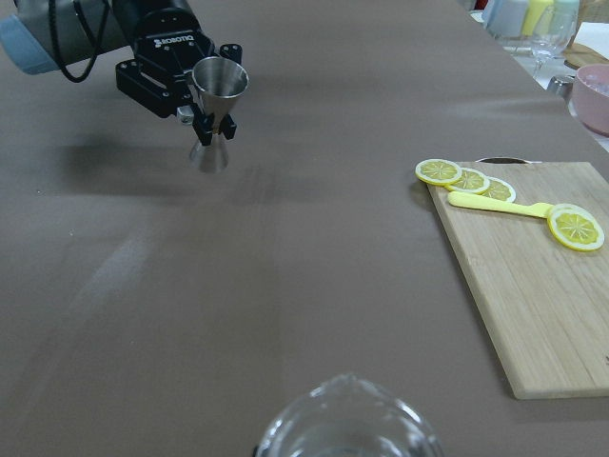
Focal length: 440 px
The distance of the surface at (75, 427) from the surface at (179, 347) is about 9.6 cm.
Comparing the surface at (75, 427) with the surface at (346, 22), the object at greater depth is the surface at (346, 22).
The surface at (481, 21) sits deeper in the scene than the surface at (93, 149), by 62.6 cm.
The z-distance from the camera to the surface at (300, 213) is 53.1 cm.
From where the picture was taken, the surface at (377, 115) is about 71.7 cm away.
The straight-line distance between the surface at (481, 21) and the surface at (377, 115) is 75.3 cm.
